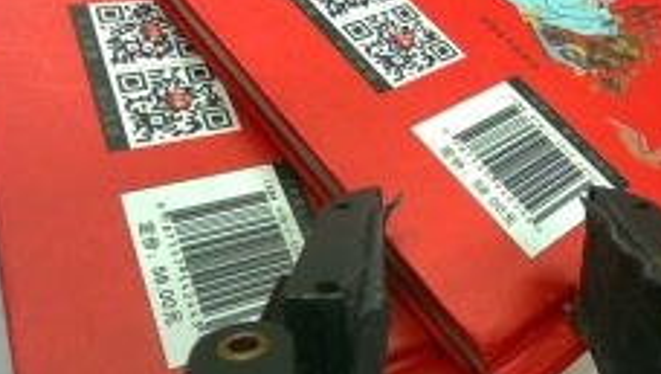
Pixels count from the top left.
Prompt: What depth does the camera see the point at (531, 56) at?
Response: 15.4 centimeters.

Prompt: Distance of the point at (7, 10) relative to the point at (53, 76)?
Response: 2.0 centimeters.

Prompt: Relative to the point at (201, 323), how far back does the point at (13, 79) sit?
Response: 2.4 centimeters.

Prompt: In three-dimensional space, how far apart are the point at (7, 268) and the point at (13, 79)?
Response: 3.6 centimeters.

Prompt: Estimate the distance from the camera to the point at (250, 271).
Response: 9.6 centimeters.

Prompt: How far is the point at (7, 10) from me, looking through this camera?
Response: 12.7 centimeters.

